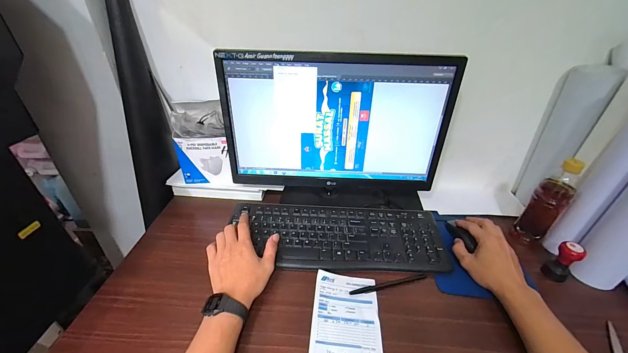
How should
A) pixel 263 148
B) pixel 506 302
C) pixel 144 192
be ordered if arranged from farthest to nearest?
pixel 144 192 > pixel 263 148 > pixel 506 302

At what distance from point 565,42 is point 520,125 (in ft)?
0.597

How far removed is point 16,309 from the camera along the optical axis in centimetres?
53.8

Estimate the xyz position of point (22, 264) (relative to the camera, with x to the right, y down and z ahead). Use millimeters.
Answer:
(-599, 182, 544)

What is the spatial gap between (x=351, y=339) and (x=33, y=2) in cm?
80.6

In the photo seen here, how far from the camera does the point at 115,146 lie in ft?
2.009

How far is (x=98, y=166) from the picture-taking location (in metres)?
0.675

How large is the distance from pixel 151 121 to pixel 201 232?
0.284 m

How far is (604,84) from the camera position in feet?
1.551

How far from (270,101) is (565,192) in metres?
0.571

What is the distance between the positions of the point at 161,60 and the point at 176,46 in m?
0.045

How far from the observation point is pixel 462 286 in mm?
466

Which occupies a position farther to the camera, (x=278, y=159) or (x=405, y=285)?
(x=278, y=159)

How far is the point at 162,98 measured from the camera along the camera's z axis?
23.70 inches

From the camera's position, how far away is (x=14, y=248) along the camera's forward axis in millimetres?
525

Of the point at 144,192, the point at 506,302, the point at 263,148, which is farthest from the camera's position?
the point at 144,192

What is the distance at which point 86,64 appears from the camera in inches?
21.15

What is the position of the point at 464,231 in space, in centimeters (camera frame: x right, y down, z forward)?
(30.3, 11.2, 53.3)

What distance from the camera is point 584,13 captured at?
0.499m

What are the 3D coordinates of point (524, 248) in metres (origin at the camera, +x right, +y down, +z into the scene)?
(0.444, 0.151, 0.559)

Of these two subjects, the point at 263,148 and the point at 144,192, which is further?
the point at 144,192

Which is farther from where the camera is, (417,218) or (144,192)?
(144,192)

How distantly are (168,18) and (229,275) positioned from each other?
1.692 ft
